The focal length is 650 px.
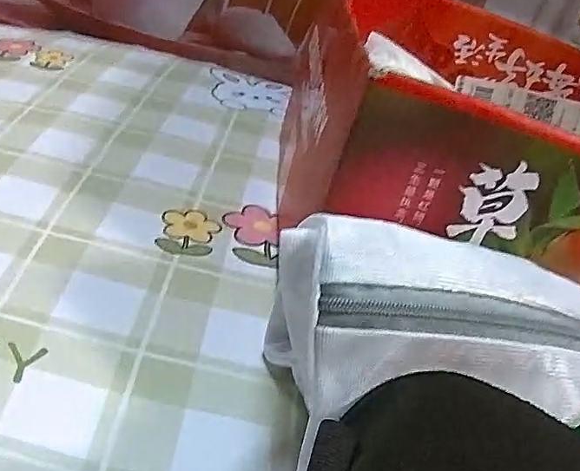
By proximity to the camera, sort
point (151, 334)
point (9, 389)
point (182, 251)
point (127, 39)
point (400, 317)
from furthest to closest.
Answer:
point (127, 39), point (182, 251), point (151, 334), point (9, 389), point (400, 317)

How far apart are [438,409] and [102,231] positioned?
0.677ft

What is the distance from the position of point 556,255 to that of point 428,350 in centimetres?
9.7

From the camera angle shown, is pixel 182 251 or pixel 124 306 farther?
pixel 182 251

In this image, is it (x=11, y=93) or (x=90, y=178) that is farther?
(x=11, y=93)

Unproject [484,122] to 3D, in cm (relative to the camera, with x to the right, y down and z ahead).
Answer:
(6.7, -4.1, 21.8)

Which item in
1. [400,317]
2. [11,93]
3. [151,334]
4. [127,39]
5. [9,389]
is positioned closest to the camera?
[400,317]

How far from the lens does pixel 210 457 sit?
22.4 cm

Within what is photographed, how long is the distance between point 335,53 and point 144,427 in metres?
0.186

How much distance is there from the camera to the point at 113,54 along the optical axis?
1.716 feet

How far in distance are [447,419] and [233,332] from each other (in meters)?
0.134

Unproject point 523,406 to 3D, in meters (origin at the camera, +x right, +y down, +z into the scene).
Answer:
(0.069, 0.049, 0.177)

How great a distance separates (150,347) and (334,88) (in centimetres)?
13.2

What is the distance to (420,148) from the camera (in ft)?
0.737

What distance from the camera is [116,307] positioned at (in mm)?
276

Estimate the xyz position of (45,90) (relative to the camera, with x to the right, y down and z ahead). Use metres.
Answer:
(-0.173, -0.108, 0.433)

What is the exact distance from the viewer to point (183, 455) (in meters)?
0.221

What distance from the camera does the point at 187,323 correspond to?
278mm

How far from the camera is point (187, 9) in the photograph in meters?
0.649

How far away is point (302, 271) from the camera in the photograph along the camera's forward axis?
191 millimetres

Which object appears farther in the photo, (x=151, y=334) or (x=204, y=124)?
(x=204, y=124)

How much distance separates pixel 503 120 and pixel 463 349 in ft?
0.281

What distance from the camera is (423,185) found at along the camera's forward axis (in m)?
0.232
